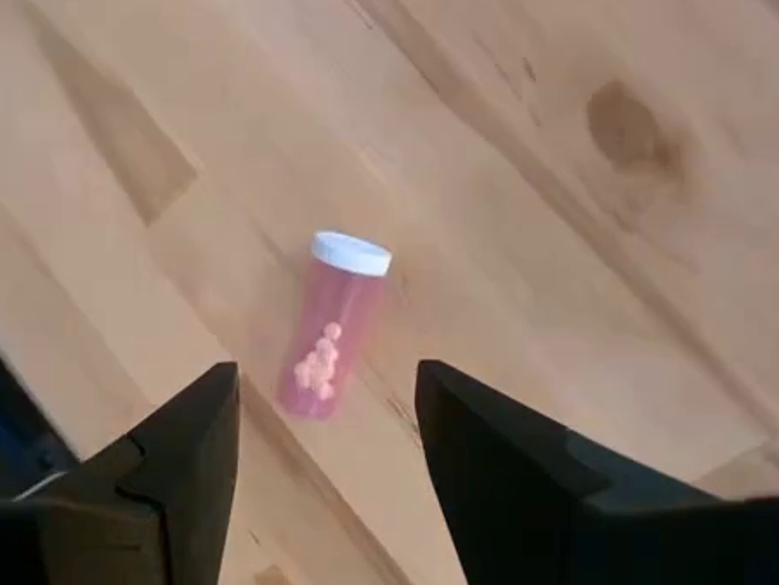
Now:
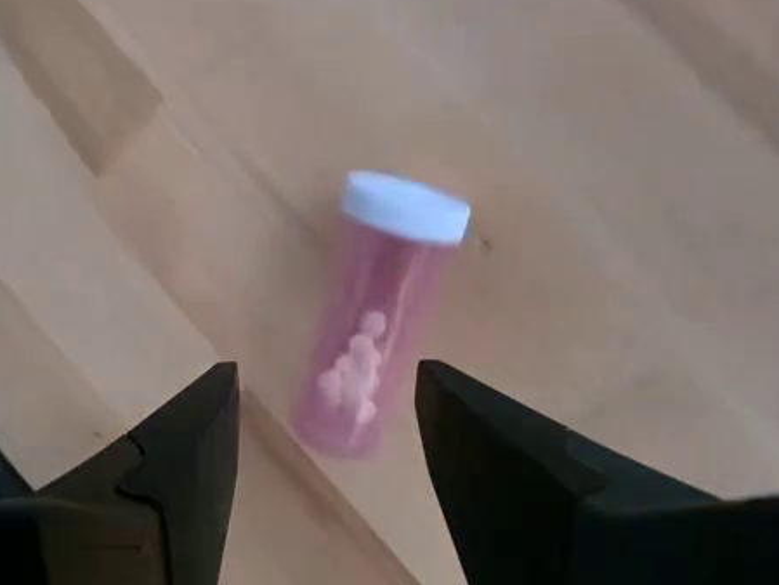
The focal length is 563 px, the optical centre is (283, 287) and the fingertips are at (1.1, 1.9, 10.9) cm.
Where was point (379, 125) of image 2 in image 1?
[336, 202]
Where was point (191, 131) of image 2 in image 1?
[215, 198]
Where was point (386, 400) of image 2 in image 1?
[339, 383]
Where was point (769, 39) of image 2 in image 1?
[567, 169]
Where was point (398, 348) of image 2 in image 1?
[346, 347]
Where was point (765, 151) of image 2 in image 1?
[570, 233]
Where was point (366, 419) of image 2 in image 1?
[325, 396]
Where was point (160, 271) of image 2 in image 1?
[189, 294]
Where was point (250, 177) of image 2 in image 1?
[252, 231]
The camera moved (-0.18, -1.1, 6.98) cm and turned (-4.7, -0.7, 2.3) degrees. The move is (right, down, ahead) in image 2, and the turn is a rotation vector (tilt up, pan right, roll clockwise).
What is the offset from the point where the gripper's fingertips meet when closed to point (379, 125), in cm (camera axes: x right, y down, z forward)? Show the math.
Match in image 1: (336, 202)
Lens distortion: small
Corrected for the turn = (336, 202) rotated by (4.7, 0.7, -2.3) degrees = (339, 152)
Disparity in x = 339 - 379 = -40 px
Pixels from centre = 339 - 283 = 56 px
Depth = (focal length * move right - pixels from centre * move ahead) / disparity = (563 * (-0.18) - 56 * 6.98) / (-40) = (-101.34 - 390.88) / (-40) = -492.22 / (-40) = 12.3 cm
Right of the camera = (x - centre x) * depth / focal length = (379 - 283) * 12.3 / 563 = 2.1 cm
Down from the camera = (y - centre y) * depth / focal length = (125 - 287) * 12.3 / 563 = -3.5 cm
Offset = (right, down, depth) - fingertips = (2.1, -3.5, 12.3) - (1.1, 1.9, 10.9) = (1.0, -5.4, 1.4) cm
Between the fingers? no
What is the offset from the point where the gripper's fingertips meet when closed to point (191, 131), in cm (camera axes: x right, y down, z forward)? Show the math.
Match in image 1: (215, 198)
Lens distortion: small
Corrected for the turn = (215, 198) rotated by (4.7, 0.7, -2.3) degrees = (216, 153)
Disparity in x = 216 - 191 = 25 px
Pixels from centre = 216 - 283 = -67 px
Depth = (focal length * move right - pixels from centre * move ahead) / disparity = (563 * (-0.18) - (-67) * 6.98) / 25 = (-101.34 - (-467.66)) / 25 = 366.32 / 25 = 14.7 cm
Right of the camera = (x - centre x) * depth / focal length = (191 - 283) * 14.7 / 563 = -2.4 cm
Down from the camera = (y - centre y) * depth / focal length = (131 - 287) * 14.7 / 563 = -4.1 cm
Offset = (right, down, depth) - fingertips = (-2.4, -4.1, 14.7) - (1.1, 1.9, 10.9) = (-3.5, -6.0, 3.8) cm
Between the fingers? no
